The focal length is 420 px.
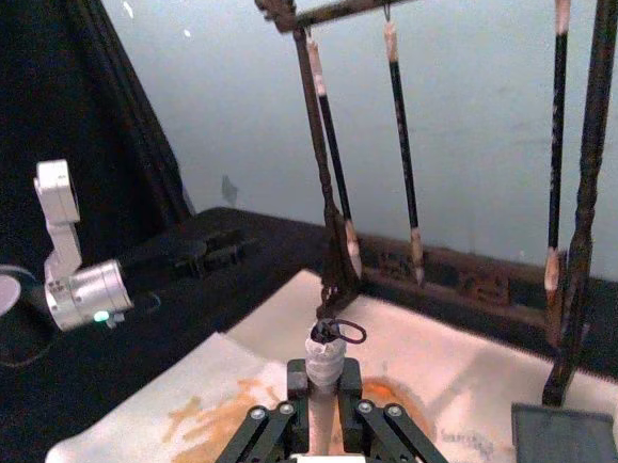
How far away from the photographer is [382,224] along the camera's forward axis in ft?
2.256

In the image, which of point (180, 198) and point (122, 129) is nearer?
point (122, 129)

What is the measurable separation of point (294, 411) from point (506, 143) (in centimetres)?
45.6

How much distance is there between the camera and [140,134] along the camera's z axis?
101.4 cm

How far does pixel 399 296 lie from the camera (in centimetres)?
54.4

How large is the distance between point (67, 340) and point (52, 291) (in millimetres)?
281

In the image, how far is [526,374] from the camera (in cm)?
39.2

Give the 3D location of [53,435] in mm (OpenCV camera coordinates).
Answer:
(-290, 233, 466)

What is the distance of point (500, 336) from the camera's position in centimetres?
43.9

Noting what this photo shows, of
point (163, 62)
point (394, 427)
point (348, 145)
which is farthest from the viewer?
point (163, 62)

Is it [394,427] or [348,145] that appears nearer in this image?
[394,427]

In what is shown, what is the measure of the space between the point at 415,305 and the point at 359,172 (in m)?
0.244

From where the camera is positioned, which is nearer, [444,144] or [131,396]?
[131,396]

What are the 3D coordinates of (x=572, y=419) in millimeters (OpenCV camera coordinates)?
(185, 132, 293)

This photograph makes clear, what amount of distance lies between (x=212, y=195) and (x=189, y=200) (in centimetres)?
13.1

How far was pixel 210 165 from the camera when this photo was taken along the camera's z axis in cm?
97.0

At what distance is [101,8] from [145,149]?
0.317m

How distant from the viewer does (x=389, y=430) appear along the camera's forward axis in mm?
124

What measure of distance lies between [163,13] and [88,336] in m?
0.611

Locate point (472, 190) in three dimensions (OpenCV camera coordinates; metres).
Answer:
(0.213, -0.054, 0.551)

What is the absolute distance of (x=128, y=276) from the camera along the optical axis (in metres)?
0.449

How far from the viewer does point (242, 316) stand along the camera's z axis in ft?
1.913

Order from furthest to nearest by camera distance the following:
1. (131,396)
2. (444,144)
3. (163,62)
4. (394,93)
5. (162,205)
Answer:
1. (162,205)
2. (163,62)
3. (444,144)
4. (131,396)
5. (394,93)
